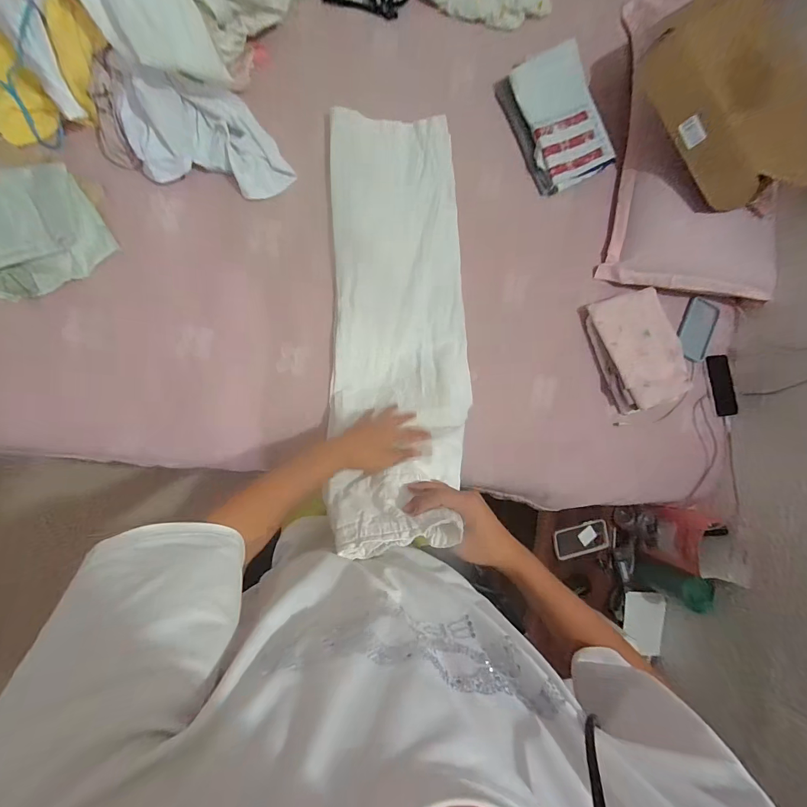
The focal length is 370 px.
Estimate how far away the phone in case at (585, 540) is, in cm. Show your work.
Opposite edges: (553, 546), (609, 531)
True size ≈ 15.1 cm
Size in the image = √((609 - 553)² + (546 - 531)²) = 58 px
Depth = focal length × true size / size in the image = 370 × 15.1 / 58 = 96.3 cm
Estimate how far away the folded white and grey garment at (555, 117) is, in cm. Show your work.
Opposite edges: (529, 58), (583, 181)
True size ≈ 29.7 cm
Size in the image = √((583 - 529)² + (181 - 58)²) = 134 px
Depth = focal length × true size / size in the image = 370 × 29.7 / 134 = 82.0 cm
